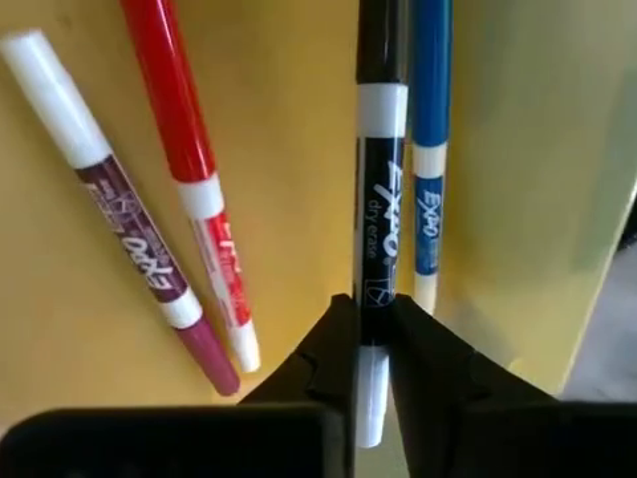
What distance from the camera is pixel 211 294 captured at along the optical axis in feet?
0.500

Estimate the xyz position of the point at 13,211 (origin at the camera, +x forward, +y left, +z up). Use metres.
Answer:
(0.114, 0.079, 0.007)

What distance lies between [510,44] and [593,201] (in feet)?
0.156

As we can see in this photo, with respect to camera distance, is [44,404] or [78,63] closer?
[78,63]

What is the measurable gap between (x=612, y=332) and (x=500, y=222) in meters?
3.197

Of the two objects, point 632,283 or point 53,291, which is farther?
point 632,283

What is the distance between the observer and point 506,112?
0.123m

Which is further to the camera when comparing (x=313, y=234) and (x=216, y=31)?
(x=313, y=234)

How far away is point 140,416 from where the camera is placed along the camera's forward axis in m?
0.036

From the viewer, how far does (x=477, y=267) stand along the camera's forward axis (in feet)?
0.551

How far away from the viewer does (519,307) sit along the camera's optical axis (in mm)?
159

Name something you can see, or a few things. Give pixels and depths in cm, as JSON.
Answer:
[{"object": "blue marker", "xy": [431, 133], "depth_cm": 12.2}, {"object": "black marker", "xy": [380, 159], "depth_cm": 8.9}]

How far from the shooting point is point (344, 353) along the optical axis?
7.4cm

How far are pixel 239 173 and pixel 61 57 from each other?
0.051 m

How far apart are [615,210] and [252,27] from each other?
10.4cm

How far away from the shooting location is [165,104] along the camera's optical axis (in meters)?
0.099

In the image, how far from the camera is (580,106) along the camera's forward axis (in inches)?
4.05

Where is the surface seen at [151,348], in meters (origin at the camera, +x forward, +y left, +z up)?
(0.162, 0.062, -0.041)
